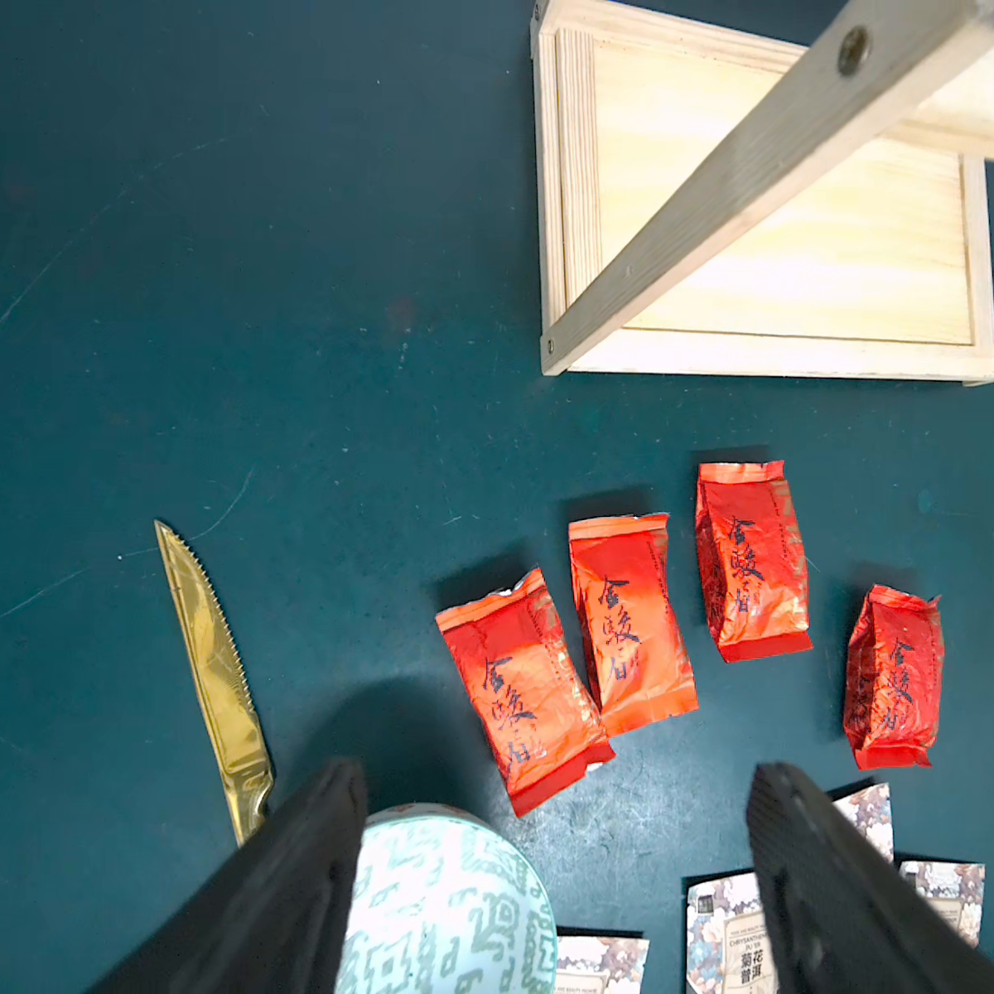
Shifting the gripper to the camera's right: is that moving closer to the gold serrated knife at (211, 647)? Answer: No
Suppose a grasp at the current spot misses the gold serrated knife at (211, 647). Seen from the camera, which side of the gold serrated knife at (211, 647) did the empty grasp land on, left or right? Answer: Right
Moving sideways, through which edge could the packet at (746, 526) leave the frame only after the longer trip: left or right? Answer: Left
